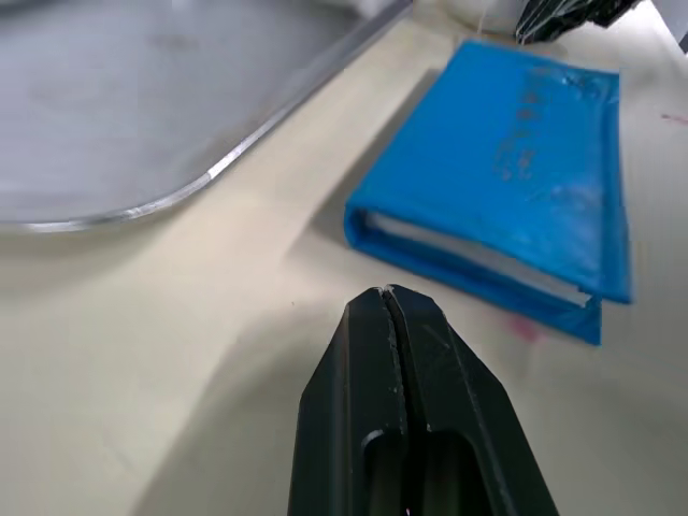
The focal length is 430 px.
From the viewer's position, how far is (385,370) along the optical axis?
2.52 inches

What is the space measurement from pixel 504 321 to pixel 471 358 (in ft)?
0.207

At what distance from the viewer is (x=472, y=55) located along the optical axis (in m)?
0.207

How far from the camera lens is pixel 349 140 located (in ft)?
0.583

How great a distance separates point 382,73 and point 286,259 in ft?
0.471

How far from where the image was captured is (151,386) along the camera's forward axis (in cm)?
9.8

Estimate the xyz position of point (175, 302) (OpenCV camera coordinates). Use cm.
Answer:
(-4.5, 1.2, 11.3)

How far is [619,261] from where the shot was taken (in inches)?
4.77

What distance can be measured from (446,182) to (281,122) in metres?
0.083

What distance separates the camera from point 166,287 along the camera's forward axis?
4.55 inches

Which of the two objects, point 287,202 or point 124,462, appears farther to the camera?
point 287,202

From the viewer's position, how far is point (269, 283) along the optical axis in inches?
4.83

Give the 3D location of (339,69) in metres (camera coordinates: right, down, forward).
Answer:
(-0.003, -0.099, 0.222)

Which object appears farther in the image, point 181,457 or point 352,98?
point 352,98

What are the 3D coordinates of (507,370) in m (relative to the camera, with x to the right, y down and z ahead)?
(0.045, 0.031, 0.115)

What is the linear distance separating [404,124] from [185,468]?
13.1cm

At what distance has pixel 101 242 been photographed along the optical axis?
0.119 m

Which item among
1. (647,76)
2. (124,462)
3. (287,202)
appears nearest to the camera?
(124,462)

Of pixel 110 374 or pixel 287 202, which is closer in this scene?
pixel 110 374

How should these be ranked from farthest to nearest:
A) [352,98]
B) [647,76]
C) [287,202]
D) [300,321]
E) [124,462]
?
[647,76]
[352,98]
[287,202]
[300,321]
[124,462]

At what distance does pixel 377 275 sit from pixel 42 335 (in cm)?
8.9

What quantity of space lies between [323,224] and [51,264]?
79 mm

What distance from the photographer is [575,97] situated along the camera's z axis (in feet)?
0.615
